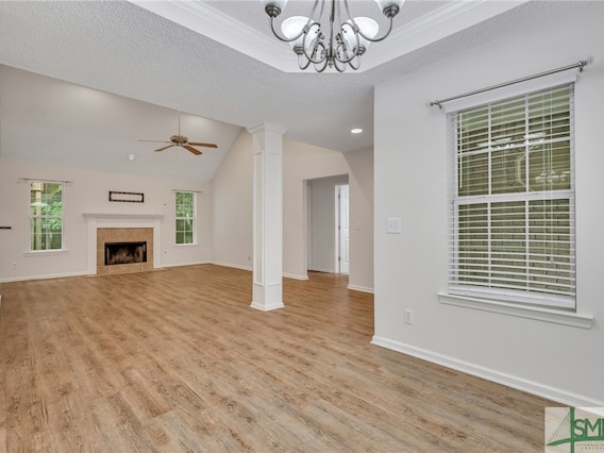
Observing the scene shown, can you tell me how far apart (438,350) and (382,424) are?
39.8 inches

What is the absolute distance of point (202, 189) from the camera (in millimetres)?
9496

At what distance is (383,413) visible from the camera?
6.18 feet

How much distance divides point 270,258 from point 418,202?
2.25m

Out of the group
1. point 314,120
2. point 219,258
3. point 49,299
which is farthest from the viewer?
point 219,258

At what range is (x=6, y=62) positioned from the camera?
263cm

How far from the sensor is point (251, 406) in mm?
1990

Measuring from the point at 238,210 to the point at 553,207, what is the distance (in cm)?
735

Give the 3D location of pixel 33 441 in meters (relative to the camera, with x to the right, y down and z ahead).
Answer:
(-1.40, 1.13, 1.71)

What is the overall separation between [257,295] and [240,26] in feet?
10.3

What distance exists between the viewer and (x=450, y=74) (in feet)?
8.09

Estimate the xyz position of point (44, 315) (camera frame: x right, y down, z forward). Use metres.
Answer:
(-3.27, 1.13, 4.14)

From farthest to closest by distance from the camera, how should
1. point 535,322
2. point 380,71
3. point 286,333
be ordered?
point 286,333
point 380,71
point 535,322

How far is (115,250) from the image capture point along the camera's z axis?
7.92m

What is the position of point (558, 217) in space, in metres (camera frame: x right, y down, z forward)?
(1.69, -0.06, 2.01)

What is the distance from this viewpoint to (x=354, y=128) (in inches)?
169

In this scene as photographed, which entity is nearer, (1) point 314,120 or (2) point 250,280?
(1) point 314,120

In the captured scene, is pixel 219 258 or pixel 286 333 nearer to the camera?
pixel 286 333

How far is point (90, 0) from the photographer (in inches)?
75.3

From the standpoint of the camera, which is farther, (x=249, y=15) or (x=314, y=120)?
(x=314, y=120)

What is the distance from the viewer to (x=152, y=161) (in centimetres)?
802

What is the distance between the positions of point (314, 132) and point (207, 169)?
215 inches

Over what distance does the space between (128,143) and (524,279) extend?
7878 millimetres
